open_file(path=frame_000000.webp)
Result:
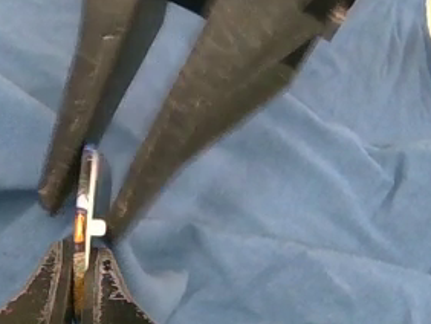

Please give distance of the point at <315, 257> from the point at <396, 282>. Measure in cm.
4.4

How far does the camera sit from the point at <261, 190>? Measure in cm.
32.7

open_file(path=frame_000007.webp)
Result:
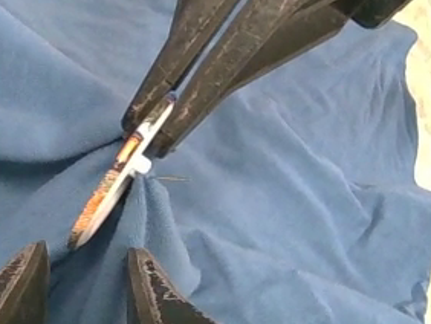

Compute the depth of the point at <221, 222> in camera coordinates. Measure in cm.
32.4

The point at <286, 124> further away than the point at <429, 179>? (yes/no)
No

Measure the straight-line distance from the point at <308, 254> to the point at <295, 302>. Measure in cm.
4.5

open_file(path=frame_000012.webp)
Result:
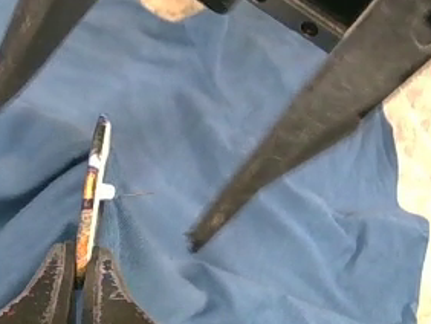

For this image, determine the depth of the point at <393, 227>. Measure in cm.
39.5

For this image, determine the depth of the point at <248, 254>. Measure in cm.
34.9

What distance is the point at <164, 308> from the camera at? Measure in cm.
29.4

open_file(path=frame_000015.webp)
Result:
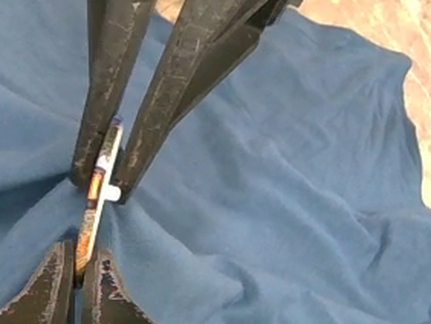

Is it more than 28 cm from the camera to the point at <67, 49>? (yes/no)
Yes

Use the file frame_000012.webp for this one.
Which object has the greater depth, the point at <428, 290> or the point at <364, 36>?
point at <428, 290>

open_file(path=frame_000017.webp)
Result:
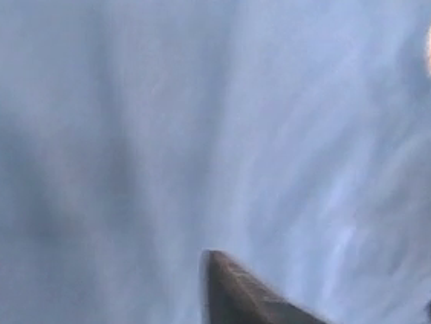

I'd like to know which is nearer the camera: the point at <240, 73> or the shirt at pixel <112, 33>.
shirt at pixel <112, 33>

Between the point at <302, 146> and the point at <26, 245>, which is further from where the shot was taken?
point at <302, 146>

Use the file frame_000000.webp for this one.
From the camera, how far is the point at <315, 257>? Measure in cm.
29.9

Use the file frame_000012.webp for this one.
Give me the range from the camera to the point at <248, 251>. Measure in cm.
35.1

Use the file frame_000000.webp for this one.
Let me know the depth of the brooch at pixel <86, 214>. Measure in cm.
13.6

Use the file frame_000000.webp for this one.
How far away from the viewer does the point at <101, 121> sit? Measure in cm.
14.3

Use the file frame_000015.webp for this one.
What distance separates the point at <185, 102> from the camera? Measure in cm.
14.8

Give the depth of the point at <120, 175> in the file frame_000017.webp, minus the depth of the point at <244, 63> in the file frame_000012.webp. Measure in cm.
-17.0

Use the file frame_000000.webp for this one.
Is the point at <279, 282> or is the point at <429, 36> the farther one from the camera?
point at <429, 36>

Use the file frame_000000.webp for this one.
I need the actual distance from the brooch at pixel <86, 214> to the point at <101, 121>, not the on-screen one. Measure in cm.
2.3

